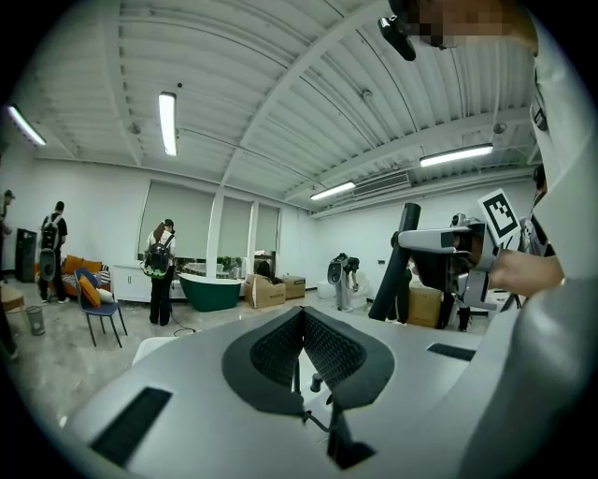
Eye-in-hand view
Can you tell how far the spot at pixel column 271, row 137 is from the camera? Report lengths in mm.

1807 mm or so.

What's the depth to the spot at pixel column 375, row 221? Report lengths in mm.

Looks like 3311 mm.

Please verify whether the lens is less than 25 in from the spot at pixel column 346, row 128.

no

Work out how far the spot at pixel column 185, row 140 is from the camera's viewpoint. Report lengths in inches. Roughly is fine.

About 63 in from the camera.

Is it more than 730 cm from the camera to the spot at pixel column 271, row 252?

no

